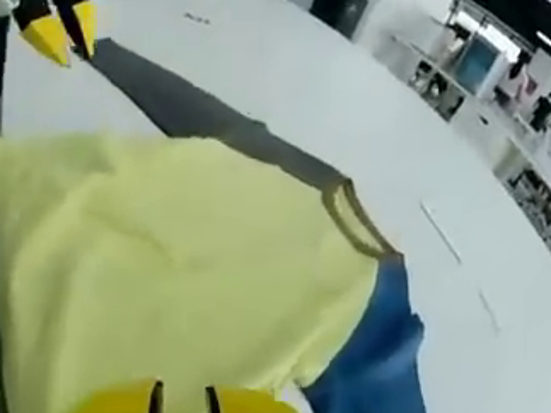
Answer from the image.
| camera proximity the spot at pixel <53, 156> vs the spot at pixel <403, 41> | The spot at pixel <53, 156>. |
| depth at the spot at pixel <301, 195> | 43 centimetres. |
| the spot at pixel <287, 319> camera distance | 30 centimetres. |
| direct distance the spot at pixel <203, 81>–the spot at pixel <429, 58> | 235 centimetres. |
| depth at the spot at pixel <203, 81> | 56 centimetres. |
